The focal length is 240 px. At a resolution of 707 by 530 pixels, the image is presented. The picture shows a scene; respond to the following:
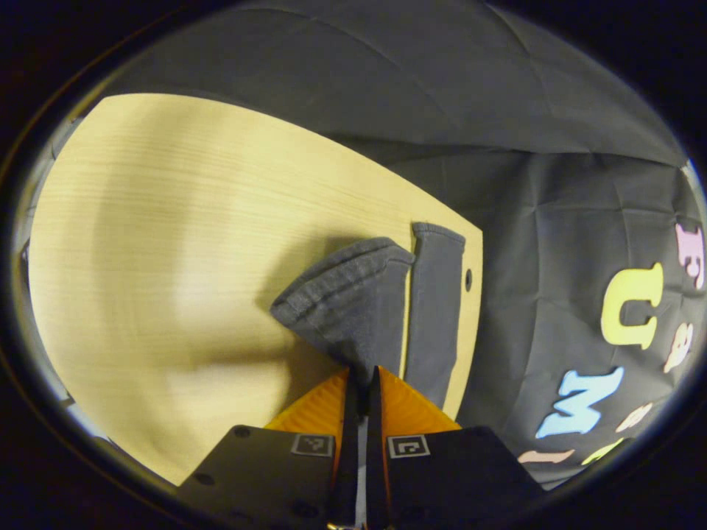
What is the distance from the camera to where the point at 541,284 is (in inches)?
26.40

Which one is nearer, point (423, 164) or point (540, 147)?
point (540, 147)

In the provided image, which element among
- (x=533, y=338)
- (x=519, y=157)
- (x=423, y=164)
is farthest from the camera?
(x=423, y=164)

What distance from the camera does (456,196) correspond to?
98.7 cm

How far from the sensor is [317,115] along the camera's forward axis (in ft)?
2.38

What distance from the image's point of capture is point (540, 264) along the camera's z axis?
2.260 ft

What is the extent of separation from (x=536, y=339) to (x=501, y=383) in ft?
0.79

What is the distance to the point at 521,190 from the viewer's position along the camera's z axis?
79.0 cm

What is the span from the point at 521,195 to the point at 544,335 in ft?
2.17

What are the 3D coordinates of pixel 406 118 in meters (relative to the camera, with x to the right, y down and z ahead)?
(0.197, -0.649, 0.730)

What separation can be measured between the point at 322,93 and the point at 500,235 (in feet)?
2.99

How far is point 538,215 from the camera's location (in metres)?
0.72

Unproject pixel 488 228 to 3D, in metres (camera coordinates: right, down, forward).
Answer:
(0.563, -0.177, 0.859)

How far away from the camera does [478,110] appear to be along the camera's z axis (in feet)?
1.95

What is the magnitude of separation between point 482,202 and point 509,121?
44.7 cm

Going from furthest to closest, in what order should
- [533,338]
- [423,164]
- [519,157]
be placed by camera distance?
[423,164] > [519,157] > [533,338]

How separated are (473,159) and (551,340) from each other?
0.99 m

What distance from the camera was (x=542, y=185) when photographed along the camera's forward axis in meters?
0.72

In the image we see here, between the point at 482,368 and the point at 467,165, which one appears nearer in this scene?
the point at 482,368

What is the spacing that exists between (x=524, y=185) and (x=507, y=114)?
37.8 cm

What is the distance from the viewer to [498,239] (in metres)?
0.82

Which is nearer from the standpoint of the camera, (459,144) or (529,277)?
(529,277)

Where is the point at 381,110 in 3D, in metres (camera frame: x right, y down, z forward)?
(0.095, -0.651, 0.693)
